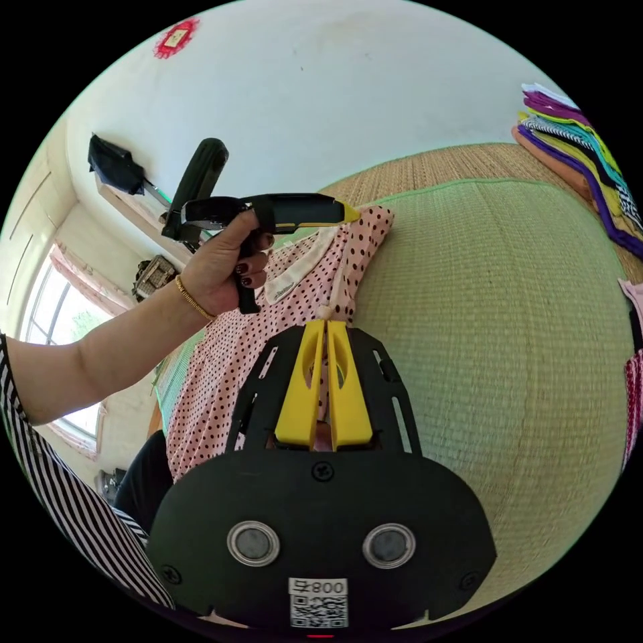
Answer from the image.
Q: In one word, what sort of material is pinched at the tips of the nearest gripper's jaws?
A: Fabric
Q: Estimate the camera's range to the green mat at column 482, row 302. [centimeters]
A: About 13.6 centimetres from the camera.
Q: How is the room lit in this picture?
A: It is brightly lit, with daylight coming in through a window on the left.
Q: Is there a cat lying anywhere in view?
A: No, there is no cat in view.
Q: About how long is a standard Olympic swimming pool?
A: 50 metres
